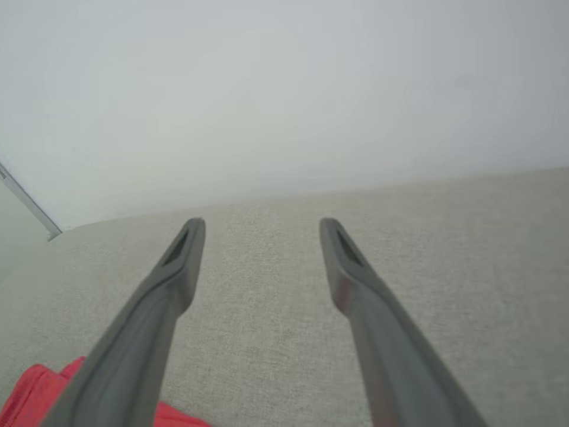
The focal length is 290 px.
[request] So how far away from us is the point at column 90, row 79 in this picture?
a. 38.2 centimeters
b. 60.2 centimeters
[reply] b
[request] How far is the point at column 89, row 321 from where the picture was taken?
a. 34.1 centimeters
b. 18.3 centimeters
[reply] a
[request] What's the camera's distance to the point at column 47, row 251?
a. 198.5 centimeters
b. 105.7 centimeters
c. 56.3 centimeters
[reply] c
